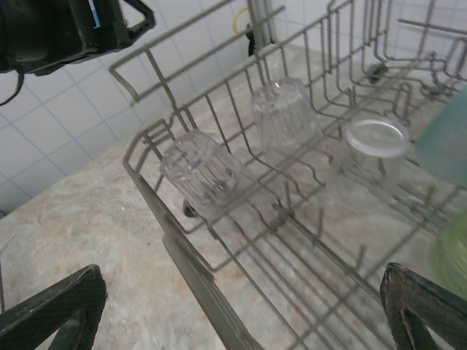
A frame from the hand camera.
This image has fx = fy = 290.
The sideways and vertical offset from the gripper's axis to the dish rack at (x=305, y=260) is 7.7cm right and 16.4cm down.
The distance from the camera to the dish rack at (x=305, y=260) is 33.5cm.
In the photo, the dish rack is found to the right of the gripper.
